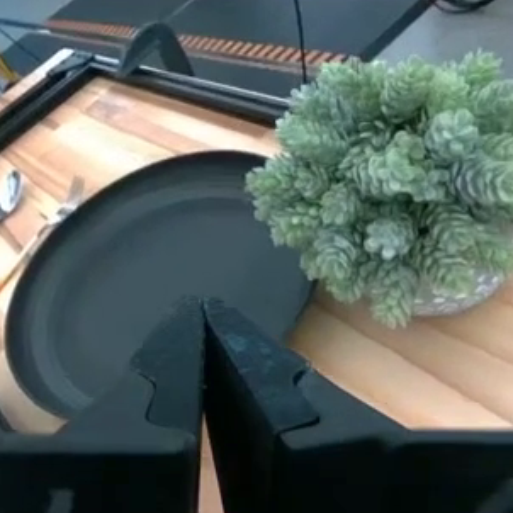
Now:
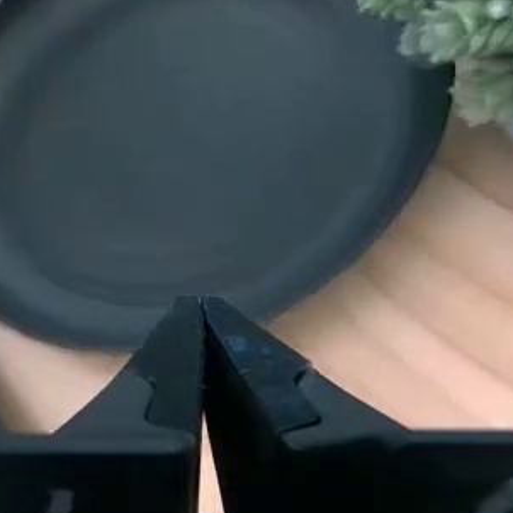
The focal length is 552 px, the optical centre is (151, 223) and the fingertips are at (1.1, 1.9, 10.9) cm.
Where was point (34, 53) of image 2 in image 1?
[87, 249]
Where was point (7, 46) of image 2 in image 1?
[70, 244]
